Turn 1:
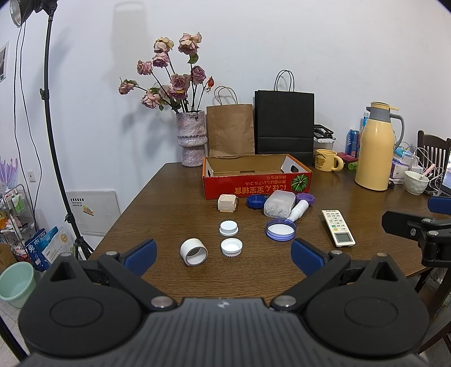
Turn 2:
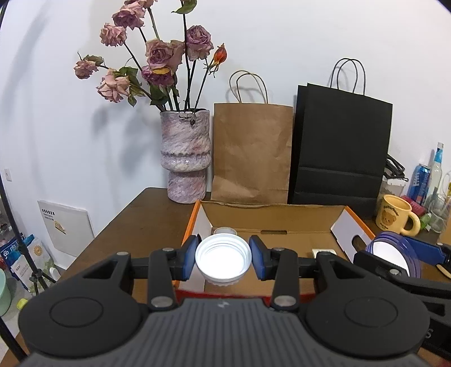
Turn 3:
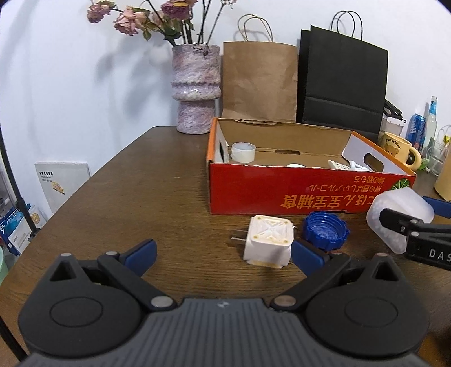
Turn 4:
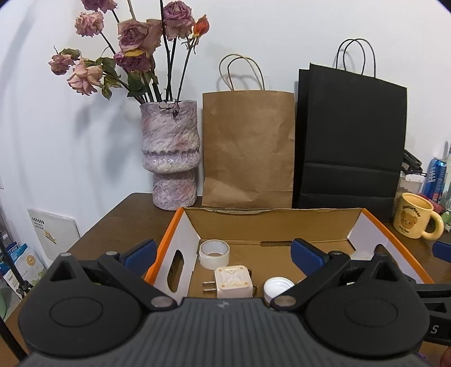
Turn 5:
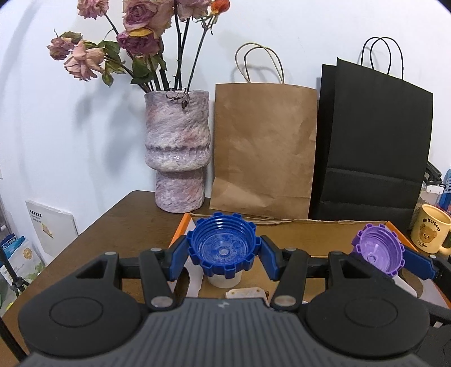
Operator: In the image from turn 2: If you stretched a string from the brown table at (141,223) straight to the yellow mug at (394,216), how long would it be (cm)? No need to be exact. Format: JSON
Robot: {"value_cm": 64}
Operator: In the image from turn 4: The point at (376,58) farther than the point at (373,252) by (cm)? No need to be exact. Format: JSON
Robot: {"value_cm": 10}
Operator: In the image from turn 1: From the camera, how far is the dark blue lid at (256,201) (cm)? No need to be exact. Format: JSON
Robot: {"value_cm": 57}
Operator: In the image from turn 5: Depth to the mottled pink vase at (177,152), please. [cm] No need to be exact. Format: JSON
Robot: {"value_cm": 37}
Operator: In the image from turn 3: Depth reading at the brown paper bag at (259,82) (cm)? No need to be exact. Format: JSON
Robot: {"value_cm": 51}
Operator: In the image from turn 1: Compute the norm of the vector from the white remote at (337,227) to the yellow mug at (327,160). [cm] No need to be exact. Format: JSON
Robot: {"value_cm": 47}
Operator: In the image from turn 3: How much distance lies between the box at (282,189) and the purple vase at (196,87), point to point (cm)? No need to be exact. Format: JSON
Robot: {"value_cm": 37}
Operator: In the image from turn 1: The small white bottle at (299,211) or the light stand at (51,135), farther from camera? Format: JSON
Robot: {"value": "light stand"}
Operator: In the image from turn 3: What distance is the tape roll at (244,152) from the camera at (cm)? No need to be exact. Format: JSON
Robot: {"value_cm": 38}
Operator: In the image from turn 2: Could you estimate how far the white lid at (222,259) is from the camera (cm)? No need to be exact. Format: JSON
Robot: {"value_cm": 13}
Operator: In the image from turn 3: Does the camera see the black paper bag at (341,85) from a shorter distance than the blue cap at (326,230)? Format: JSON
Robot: {"value": false}
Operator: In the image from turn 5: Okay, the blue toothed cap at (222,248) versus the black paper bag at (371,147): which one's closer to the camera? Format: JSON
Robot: {"value": "blue toothed cap"}
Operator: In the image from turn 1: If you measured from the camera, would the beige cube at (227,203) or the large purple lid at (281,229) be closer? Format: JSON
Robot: {"value": "large purple lid"}
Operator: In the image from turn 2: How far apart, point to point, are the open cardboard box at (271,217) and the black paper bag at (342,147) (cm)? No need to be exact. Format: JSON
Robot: {"value_cm": 25}
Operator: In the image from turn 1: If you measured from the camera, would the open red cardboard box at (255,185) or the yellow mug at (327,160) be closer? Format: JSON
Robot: {"value": "open red cardboard box"}
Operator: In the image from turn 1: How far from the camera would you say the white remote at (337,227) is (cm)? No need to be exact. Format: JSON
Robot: {"value_cm": 42}
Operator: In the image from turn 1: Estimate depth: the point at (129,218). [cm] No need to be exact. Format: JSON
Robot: {"value_cm": 53}
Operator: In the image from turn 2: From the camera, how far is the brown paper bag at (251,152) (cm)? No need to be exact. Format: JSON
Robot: {"value_cm": 53}
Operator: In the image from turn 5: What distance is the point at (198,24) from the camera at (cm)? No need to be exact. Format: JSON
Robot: {"value_cm": 37}
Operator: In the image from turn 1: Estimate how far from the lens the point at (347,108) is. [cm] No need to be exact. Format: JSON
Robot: {"value_cm": 90}
